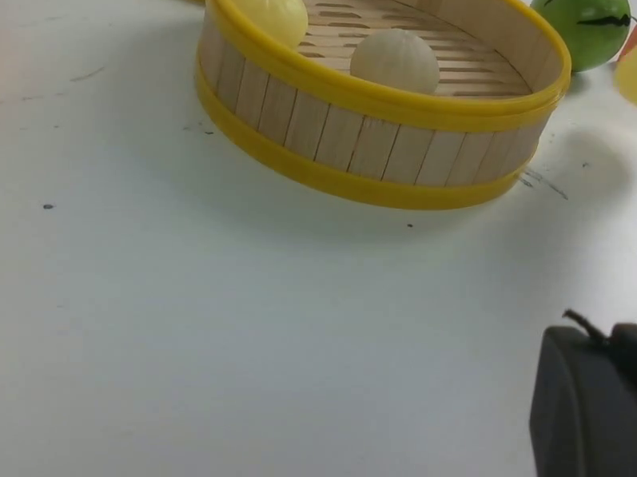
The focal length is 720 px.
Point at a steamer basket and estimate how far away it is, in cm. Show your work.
Pixel: (392, 148)
Edges: (205, 16), (542, 129)
Size in the image = √((542 - 205)² + (129 - 16)²) = 355 px
Real size ≈ 19.6 cm
Distance from the camera = focal length · real size / size in the image = 720 · 19.6 / 355 = 39.8 cm
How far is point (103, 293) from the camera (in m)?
0.299
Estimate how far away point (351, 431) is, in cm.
27.5
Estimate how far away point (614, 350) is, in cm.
10.5
